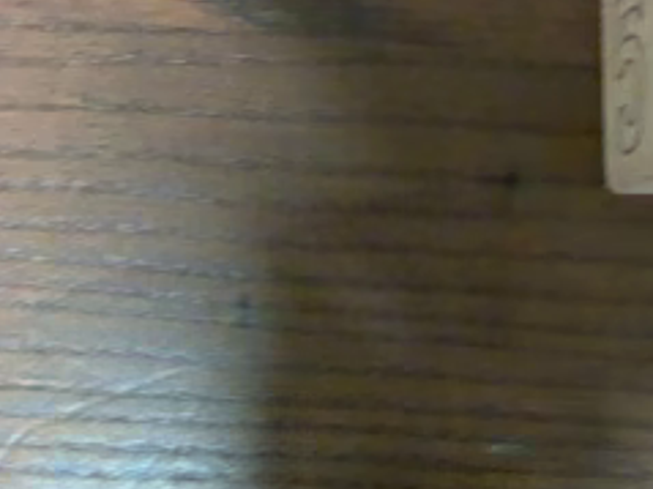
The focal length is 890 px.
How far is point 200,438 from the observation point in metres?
0.12

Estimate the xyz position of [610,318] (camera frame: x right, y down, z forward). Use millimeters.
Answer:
(38, 10, 114)

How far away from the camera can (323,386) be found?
11.7 cm

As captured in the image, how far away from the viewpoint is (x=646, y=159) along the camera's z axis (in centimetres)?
9.4

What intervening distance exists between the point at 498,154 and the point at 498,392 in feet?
0.10

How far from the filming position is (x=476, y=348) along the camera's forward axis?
115 mm

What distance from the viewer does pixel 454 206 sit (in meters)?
0.12

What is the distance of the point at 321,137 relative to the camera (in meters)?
0.12

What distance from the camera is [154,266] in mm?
120

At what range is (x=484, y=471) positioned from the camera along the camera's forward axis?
114 millimetres

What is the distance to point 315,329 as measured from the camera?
0.385ft

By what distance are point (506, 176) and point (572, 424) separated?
34mm

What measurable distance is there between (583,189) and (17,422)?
0.08 m

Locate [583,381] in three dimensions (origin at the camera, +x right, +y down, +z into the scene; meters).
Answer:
(0.034, 0.018, 0.114)

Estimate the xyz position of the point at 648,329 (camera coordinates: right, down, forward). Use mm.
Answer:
(43, 11, 113)

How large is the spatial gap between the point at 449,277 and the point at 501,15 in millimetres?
35
